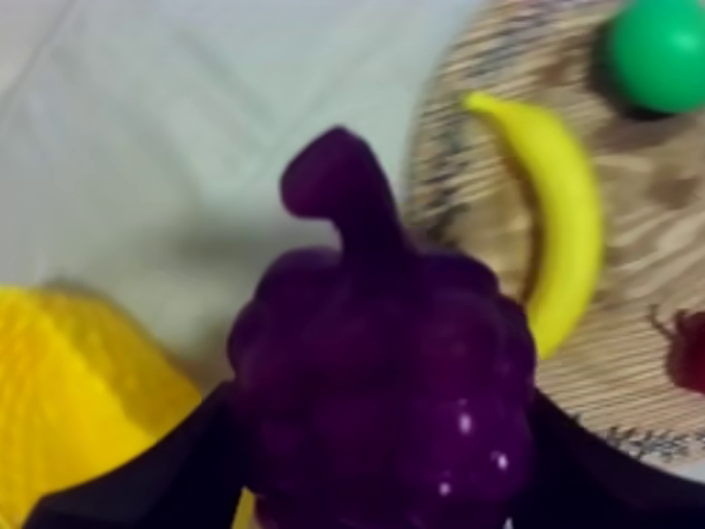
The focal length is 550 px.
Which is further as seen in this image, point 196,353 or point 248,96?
point 196,353

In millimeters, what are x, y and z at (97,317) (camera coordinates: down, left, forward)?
(33, 158, 312)

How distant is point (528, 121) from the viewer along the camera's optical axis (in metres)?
0.276

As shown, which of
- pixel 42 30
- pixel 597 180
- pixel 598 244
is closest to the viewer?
pixel 598 244

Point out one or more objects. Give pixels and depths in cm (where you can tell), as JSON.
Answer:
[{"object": "grapes", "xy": [379, 373]}, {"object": "basket", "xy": [34, 401], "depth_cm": 38.7}]

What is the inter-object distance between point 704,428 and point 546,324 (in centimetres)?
14.6

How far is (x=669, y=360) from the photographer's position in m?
0.298

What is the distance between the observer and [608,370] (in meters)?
0.306

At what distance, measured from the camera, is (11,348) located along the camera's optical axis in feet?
1.135

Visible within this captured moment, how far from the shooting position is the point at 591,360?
308 mm

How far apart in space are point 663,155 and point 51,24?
0.459 m

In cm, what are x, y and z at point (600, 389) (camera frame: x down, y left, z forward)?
(7.7, -15.3, 30.7)

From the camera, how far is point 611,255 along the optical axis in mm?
301

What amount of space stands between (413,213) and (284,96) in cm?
11.1

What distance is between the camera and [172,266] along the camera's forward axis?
14.36 inches

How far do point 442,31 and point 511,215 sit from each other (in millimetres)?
120

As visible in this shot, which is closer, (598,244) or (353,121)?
(598,244)

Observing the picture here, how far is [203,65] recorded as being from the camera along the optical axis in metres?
0.342
